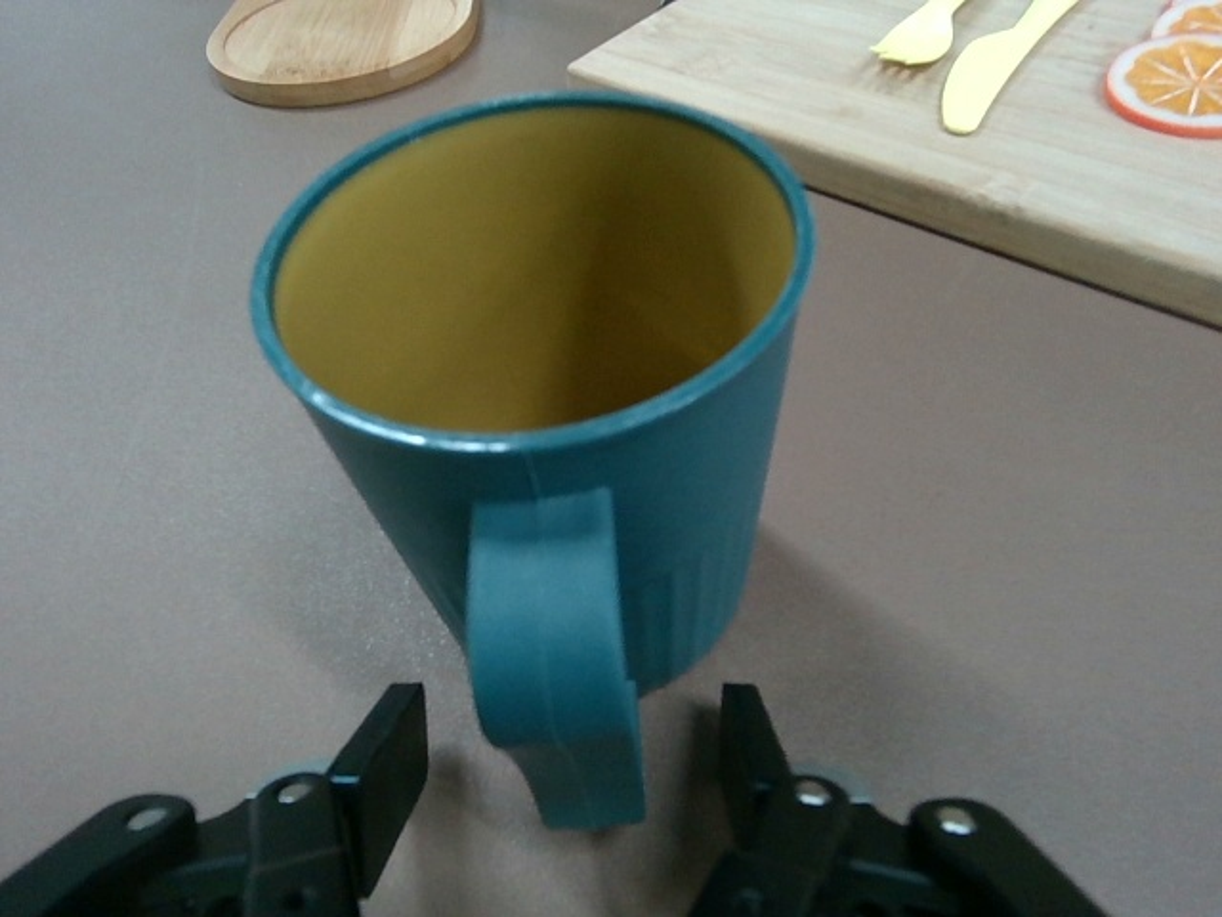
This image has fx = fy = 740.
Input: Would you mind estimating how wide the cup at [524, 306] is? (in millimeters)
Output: Looks like 67 mm.
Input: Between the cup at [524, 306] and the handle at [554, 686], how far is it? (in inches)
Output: About 3.8 in apart.
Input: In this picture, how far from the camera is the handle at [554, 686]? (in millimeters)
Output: Roughly 85 mm from the viewpoint.
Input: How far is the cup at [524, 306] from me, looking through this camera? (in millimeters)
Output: 159 mm, roughly.
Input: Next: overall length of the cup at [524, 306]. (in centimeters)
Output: 11.2 cm, roughly.
